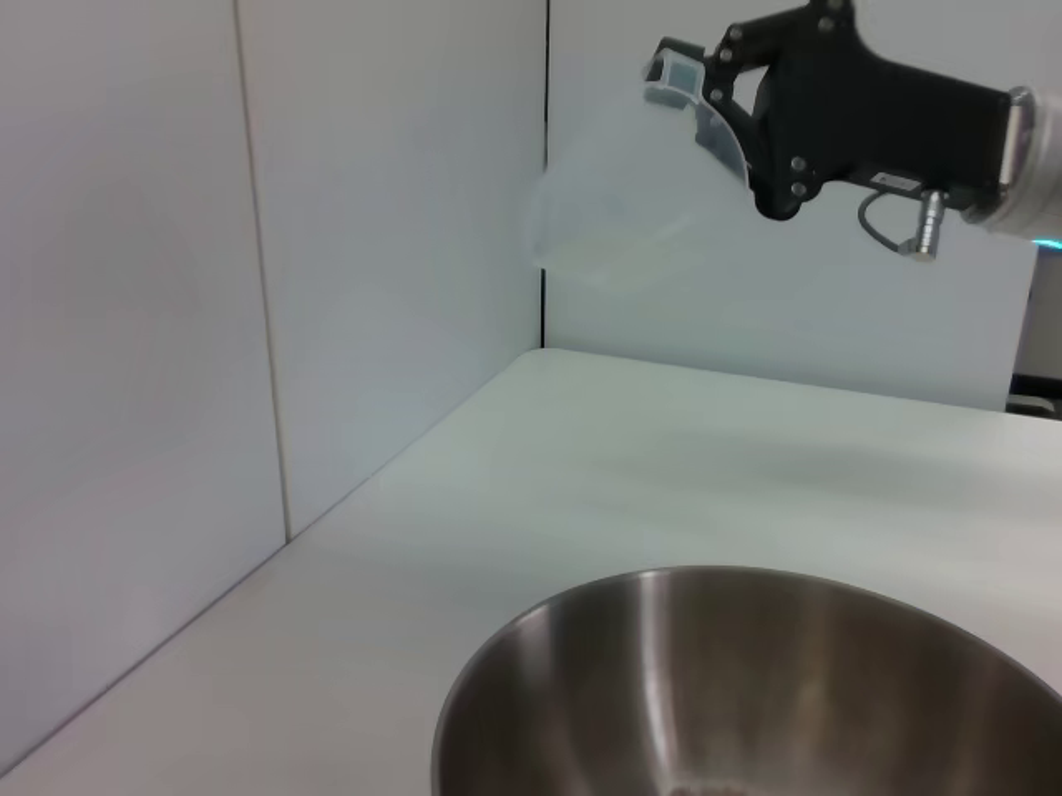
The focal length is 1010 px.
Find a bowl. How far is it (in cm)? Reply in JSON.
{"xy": [699, 680], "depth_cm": 41.5}
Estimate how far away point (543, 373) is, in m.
0.87
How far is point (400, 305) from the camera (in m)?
0.69
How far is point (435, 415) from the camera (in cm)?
76.6
